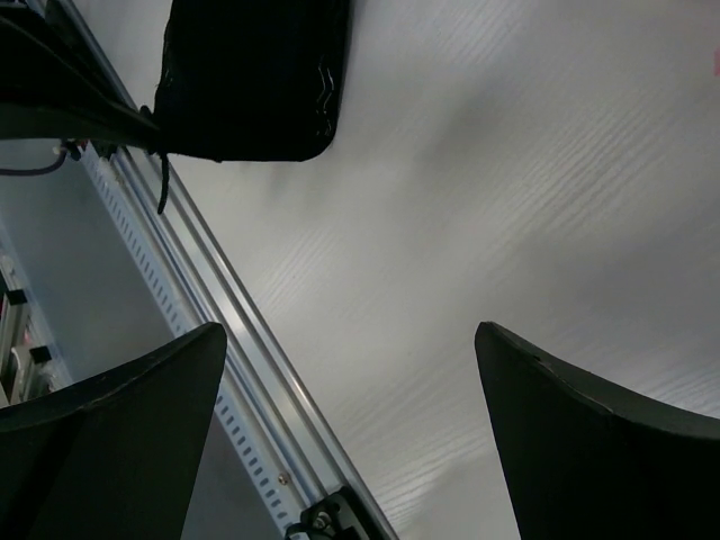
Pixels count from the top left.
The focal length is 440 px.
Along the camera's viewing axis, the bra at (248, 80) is 280 millimeters out.
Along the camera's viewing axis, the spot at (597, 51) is 187 millimeters out.
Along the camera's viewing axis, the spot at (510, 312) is 232 millimeters out.
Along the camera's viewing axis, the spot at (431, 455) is 280 millimeters out.
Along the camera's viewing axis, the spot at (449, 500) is 278 millimeters out.
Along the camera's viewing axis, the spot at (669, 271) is 184 millimeters out.
